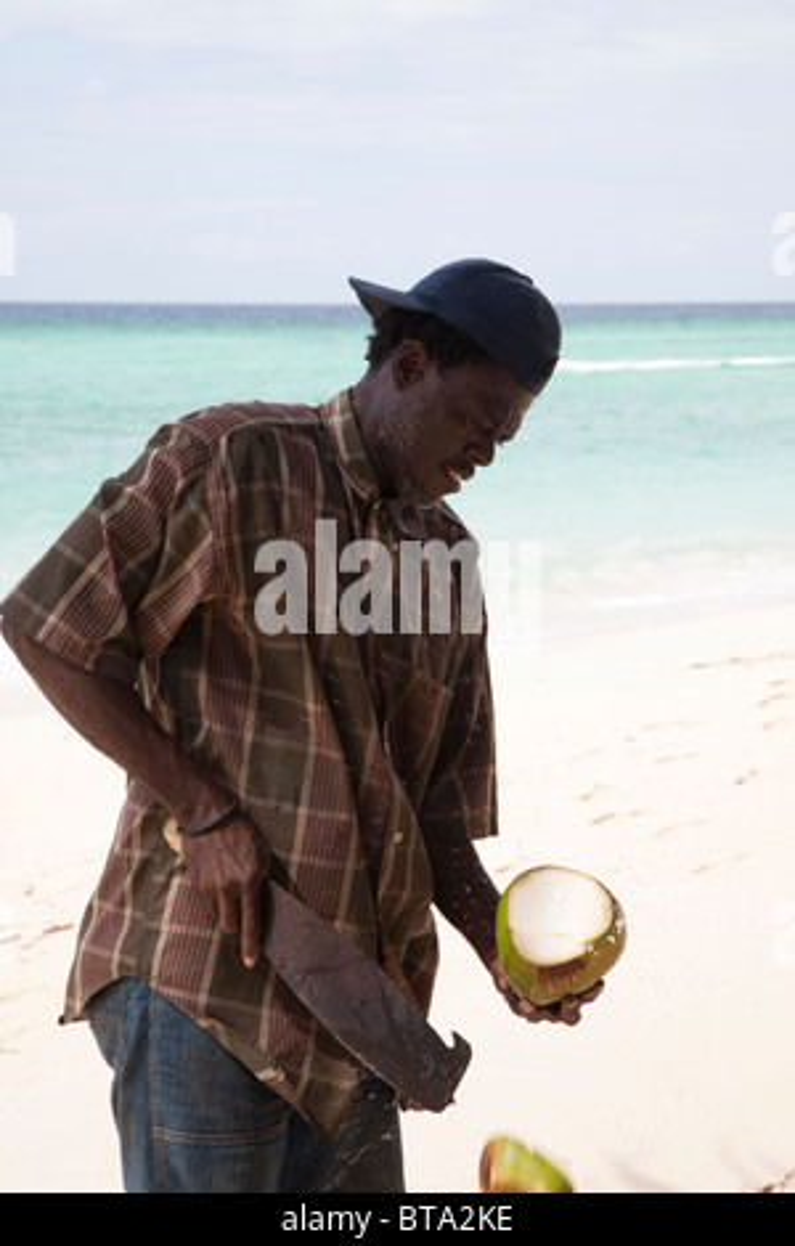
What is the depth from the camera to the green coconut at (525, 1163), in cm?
182.5
